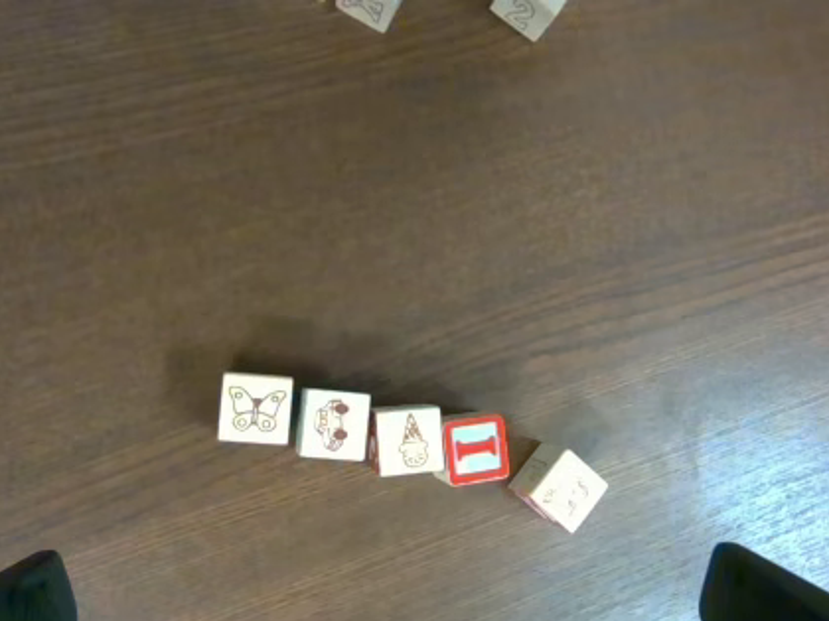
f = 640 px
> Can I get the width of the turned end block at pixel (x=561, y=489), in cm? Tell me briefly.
3.9 cm
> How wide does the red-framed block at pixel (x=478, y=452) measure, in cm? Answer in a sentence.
It's about 3.0 cm across.
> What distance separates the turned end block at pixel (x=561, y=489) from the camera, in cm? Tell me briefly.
30.8 cm, roughly.
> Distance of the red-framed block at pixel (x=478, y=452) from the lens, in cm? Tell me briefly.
30.0 cm from the camera.
